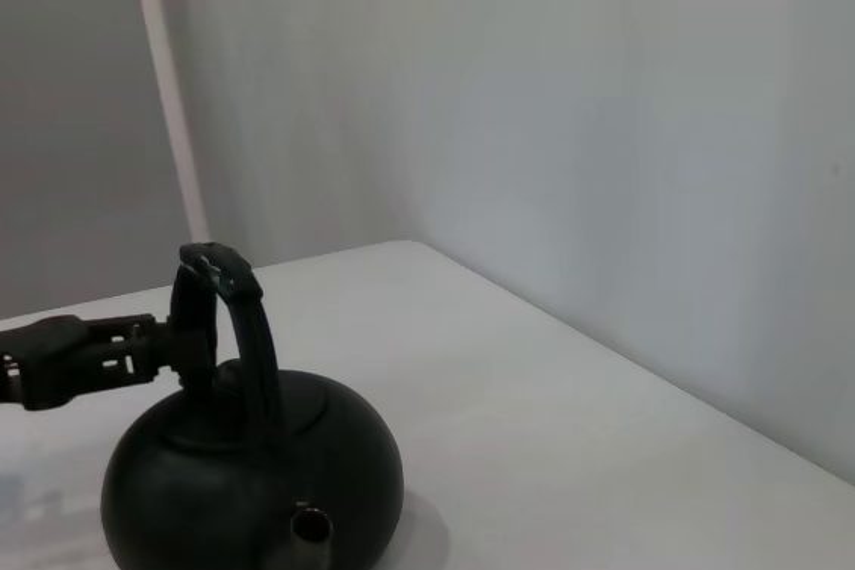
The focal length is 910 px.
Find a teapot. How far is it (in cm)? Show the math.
Location: (253, 490)
Endpoints: (101, 512), (300, 372)
Size in pixels = √((300 - 101)² + (512 - 372)²) = 243 px
Real size ≈ 9.8 cm
Depth = focal length · real size / size in pixels = 910 · 9.8 / 243 = 36.7 cm
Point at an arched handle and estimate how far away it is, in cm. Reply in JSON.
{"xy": [214, 271], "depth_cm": 33.9}
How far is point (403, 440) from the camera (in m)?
0.515
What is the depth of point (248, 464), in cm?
35.2
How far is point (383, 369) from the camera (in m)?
0.596
